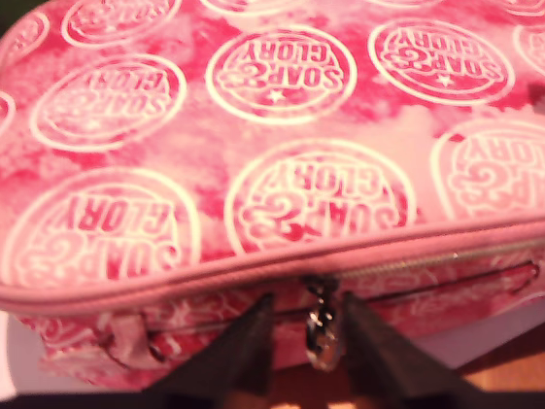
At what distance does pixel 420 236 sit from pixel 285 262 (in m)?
0.04

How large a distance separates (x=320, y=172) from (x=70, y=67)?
103 mm

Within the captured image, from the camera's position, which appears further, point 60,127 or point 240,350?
point 60,127

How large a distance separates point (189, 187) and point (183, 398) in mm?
67

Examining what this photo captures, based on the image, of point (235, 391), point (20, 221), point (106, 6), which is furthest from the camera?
point (106, 6)

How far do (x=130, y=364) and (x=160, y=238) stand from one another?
0.162 feet

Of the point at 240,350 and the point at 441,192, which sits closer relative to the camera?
the point at 240,350

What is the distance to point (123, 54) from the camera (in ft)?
0.55

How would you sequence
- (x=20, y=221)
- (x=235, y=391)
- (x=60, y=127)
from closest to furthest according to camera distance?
(x=235, y=391)
(x=20, y=221)
(x=60, y=127)

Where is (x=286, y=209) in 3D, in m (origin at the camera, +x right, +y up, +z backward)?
(0.004, -0.001, -0.117)

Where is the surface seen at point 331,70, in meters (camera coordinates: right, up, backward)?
(0.021, 0.048, -0.156)

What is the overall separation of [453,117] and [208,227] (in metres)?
0.09

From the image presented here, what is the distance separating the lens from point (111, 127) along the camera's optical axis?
0.14m

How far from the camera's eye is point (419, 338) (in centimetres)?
18.2

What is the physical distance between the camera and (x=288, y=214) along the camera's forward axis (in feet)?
0.38

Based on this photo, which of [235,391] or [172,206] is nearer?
[235,391]

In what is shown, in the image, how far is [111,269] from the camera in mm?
106

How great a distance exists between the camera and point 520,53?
16.4 centimetres

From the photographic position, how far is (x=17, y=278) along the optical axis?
0.348 ft

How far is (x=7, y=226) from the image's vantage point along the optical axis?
0.380 ft

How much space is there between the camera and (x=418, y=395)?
0.07m

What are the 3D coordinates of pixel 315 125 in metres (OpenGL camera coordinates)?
(0.014, 0.025, -0.139)

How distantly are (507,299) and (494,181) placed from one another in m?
0.05
